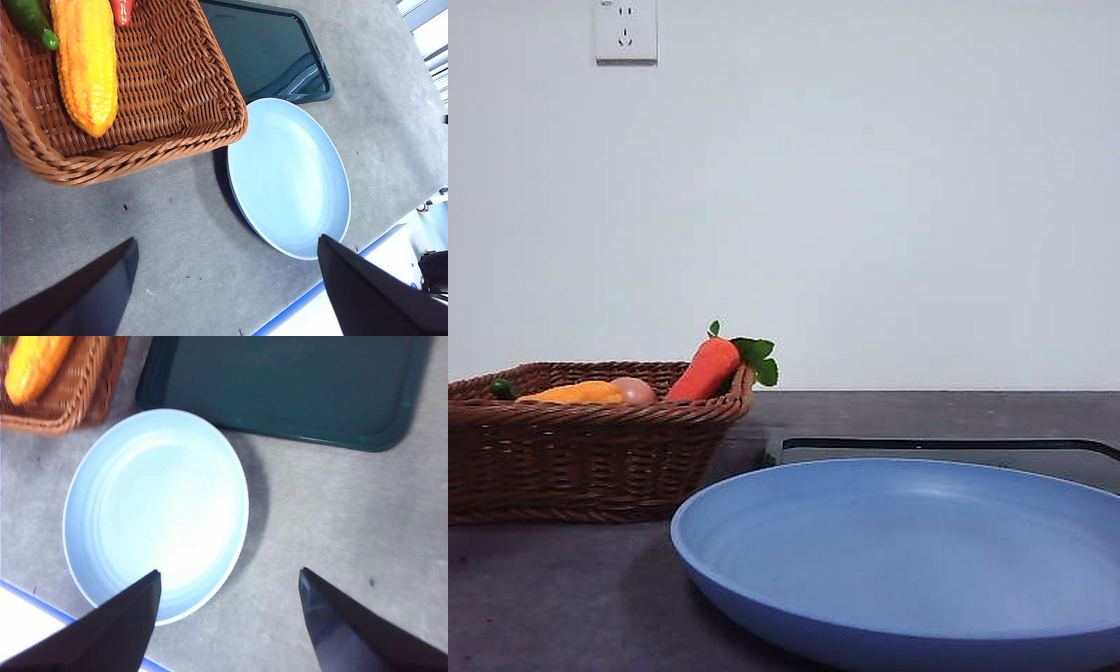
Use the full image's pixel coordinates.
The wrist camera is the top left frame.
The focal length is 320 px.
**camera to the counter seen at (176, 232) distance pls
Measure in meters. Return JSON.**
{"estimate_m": 0.297}

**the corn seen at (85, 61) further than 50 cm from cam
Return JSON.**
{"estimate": false}

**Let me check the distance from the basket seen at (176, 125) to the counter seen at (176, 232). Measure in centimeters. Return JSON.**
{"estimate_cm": 10.6}

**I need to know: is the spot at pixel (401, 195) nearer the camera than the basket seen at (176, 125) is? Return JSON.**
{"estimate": false}

